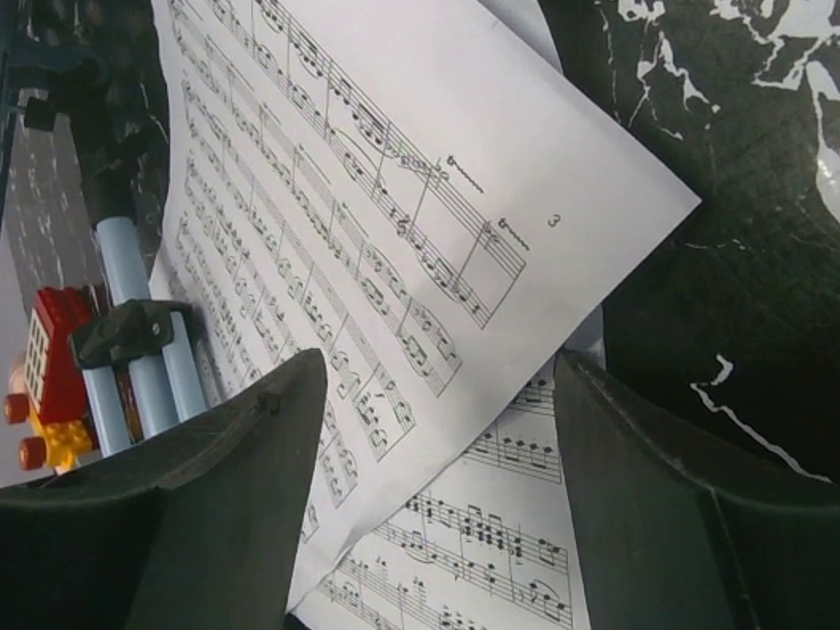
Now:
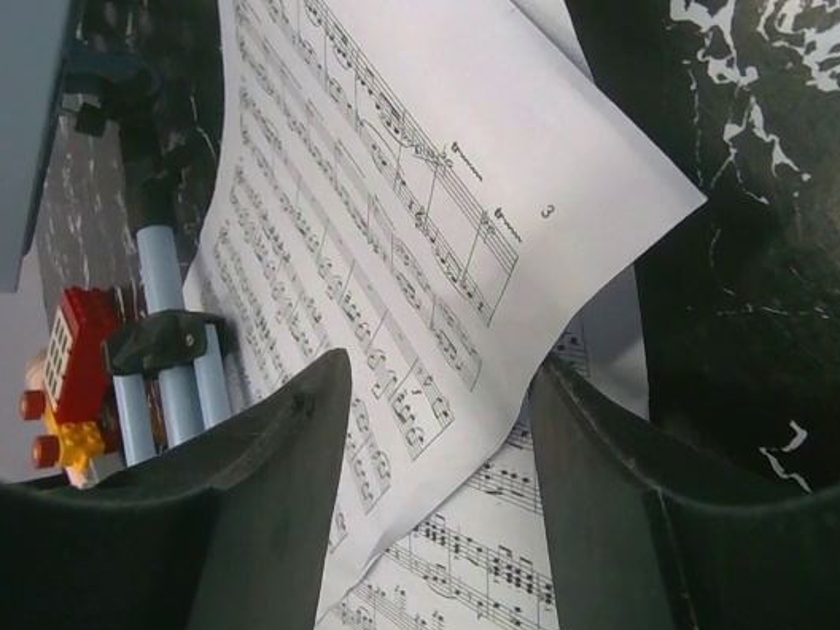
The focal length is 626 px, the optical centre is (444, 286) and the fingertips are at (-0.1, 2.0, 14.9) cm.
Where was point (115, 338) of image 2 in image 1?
[80, 331]
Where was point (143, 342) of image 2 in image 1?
[108, 333]
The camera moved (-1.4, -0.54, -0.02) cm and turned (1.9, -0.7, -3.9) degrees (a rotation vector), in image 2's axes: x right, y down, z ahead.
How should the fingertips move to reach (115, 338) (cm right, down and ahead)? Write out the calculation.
Same point in image 1: (80, 331)
Lens distortion: small
Without the rotation = (80, 331) rotated by (-1.9, 0.7, 3.9) degrees = (86, 327)
Shift in x = 86 - 115 = -29 px
Pixels from centre = 86 - 444 = -358 px
Depth = (focal length * move right - pixels from centre * move ahead) / shift = (626 * (-1.4) - (-358) * (-0.02)) / (-29) = (-876.4 - 7.16) / (-29) = -883.56 / (-29) = 30.5 cm
Right of the camera ~ -16.3 cm
Down from the camera ~ 2.5 cm
Offset = (right, down, depth) - fingertips = (-16.3, 2.5, 30.5) - (-0.1, 2.0, 14.9) = (-16.2, 0.5, 15.6) cm
If I closed now, would that point be between the fingertips? no
